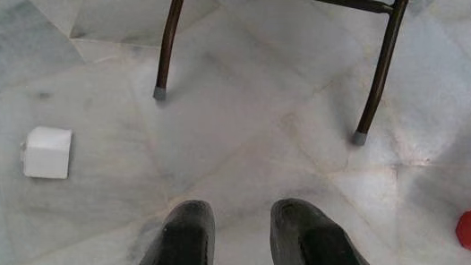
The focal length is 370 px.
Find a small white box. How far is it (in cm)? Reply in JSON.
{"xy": [47, 150], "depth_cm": 73.4}
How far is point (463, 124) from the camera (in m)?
0.725
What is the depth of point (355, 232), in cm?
68.4
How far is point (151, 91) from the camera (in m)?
0.770
